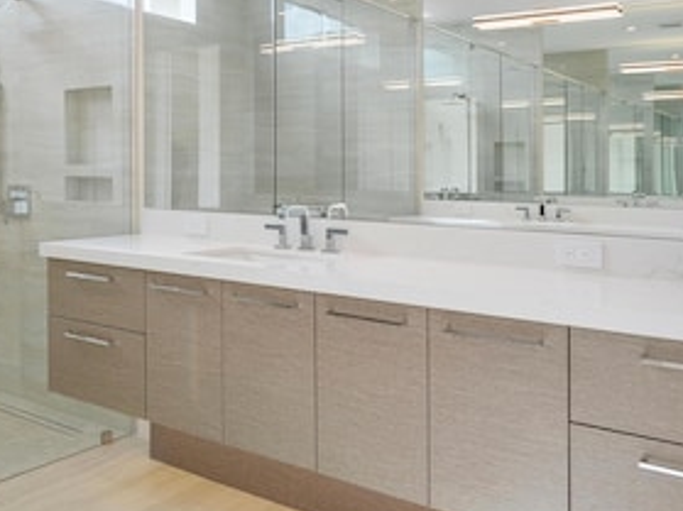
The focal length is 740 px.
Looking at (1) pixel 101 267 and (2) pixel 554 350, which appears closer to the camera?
(2) pixel 554 350

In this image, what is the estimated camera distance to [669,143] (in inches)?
80.0

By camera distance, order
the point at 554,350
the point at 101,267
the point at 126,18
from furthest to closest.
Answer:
the point at 126,18
the point at 101,267
the point at 554,350

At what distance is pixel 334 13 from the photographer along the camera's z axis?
8.43 feet

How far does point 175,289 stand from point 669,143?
1.46m

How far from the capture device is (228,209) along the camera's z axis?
2931 millimetres

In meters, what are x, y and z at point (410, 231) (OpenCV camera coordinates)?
(0.21, -0.09, 2.49)

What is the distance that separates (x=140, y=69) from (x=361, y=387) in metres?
1.81

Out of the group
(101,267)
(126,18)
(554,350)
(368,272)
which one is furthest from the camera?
(126,18)

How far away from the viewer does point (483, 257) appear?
2.35m

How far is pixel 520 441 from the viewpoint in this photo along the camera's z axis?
1784mm

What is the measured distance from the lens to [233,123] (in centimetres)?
288

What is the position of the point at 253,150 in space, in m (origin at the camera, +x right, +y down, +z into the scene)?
(-0.35, -0.41, 2.84)

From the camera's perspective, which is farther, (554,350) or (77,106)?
(77,106)

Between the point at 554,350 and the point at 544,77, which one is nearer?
the point at 554,350

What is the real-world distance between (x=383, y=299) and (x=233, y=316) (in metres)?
0.52

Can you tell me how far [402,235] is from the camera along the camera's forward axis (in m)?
2.51

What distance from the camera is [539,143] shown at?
2199 millimetres

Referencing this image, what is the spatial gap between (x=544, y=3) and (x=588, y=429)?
1.18 meters

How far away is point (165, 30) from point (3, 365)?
1522mm

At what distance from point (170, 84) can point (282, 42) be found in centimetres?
60

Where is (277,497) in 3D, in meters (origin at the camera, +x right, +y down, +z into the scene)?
(-0.23, 0.81, 2.63)

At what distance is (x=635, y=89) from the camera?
2038 millimetres
